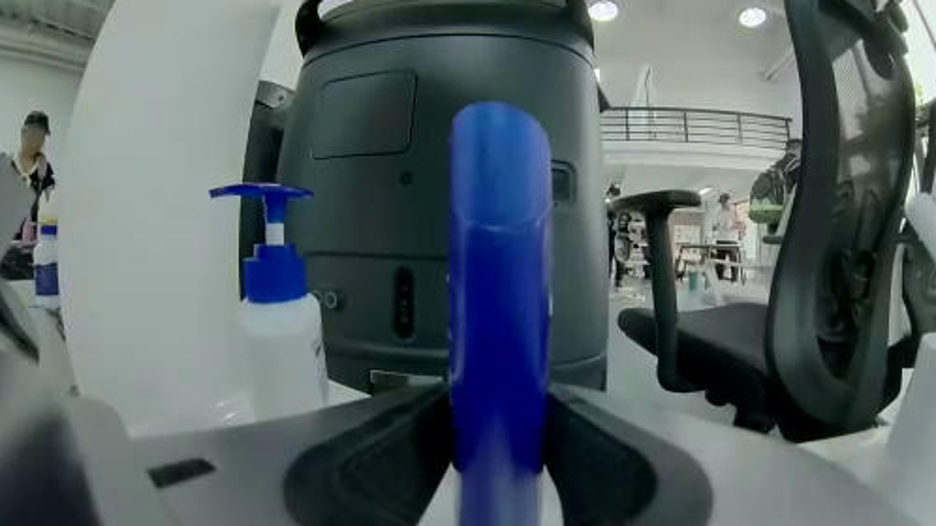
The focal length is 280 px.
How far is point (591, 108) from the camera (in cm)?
38.2
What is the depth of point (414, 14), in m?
0.349
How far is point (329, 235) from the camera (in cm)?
35.1
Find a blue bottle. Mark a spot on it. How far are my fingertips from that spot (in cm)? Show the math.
Where the fingertips would meet: at (480, 377), depth: about 10.7 cm
Blue bottle: at (500, 329), depth: about 7.1 cm
Forward = object depth - fingertip depth = 7.1 - 10.7 = -3.6 cm
Right of the fingertips: about 0.8 cm
Down from the fingertips: about -3.1 cm
Total distance = sqrt(forward^2 + right^2 + down^2) = sqrt((-3.6)^2 + 0.8^2 + (-3.1)^2) = 4.8 cm
